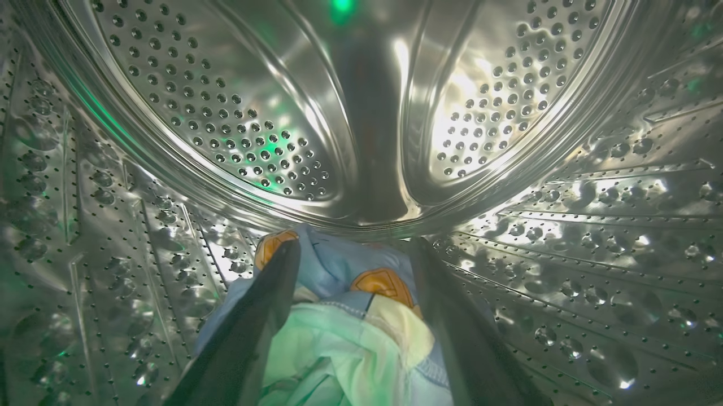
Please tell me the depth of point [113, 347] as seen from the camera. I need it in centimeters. 14.3 centimeters.
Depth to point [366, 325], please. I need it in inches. 4.3 inches.
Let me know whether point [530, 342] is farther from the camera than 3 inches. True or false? True.
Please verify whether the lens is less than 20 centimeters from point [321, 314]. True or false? True.
